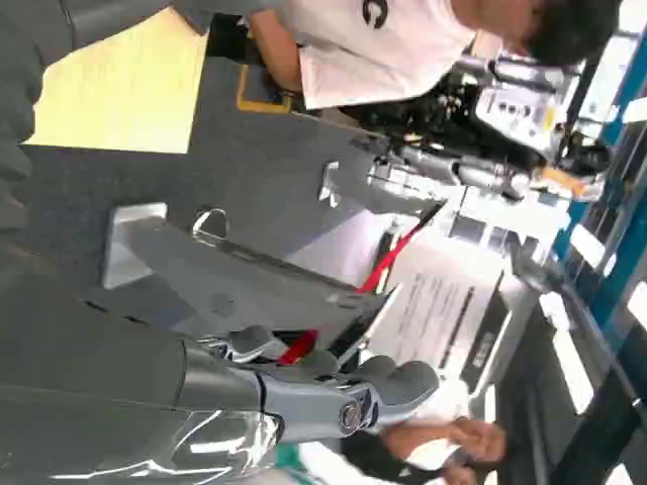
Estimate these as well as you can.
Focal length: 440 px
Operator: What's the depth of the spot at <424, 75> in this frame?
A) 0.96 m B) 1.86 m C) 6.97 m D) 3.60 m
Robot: A
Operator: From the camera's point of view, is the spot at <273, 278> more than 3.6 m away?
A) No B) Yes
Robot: A
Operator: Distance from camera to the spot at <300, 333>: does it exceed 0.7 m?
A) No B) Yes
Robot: B
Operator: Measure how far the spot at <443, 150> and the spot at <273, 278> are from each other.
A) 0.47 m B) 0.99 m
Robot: B
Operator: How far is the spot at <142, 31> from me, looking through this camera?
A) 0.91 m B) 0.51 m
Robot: B
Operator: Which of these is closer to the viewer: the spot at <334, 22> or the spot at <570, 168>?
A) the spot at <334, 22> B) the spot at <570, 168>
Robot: A
